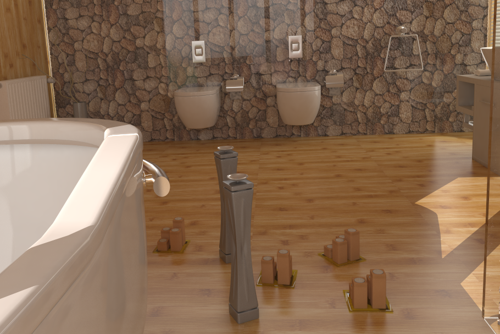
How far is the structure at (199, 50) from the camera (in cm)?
448.1
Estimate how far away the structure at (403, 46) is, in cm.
423.3
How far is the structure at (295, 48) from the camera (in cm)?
438.3
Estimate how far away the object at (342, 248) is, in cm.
200.1
